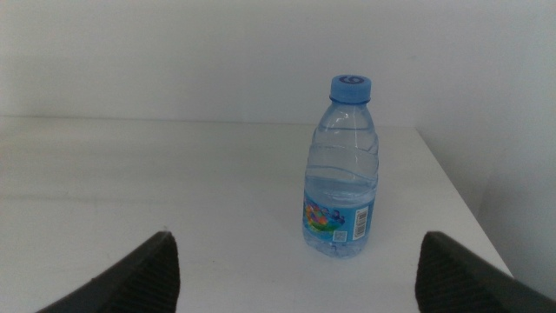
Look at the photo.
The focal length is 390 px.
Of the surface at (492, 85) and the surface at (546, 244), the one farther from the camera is the surface at (492, 85).
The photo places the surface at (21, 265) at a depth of 0.354 m.
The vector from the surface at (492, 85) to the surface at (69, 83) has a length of 0.662 m.
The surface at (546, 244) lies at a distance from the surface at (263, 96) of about 0.447 m.
